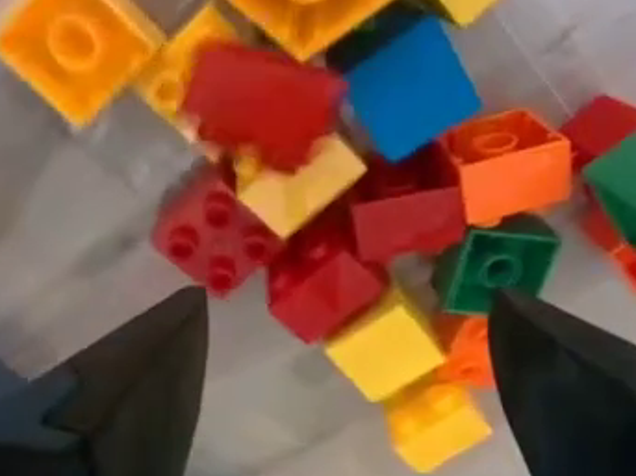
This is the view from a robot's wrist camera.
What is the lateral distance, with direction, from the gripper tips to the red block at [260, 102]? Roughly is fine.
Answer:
left: 2 cm
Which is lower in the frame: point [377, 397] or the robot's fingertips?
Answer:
point [377, 397]
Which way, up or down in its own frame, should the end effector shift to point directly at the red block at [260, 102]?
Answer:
up
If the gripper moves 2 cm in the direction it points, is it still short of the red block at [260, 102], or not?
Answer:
yes
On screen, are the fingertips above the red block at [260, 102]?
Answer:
no
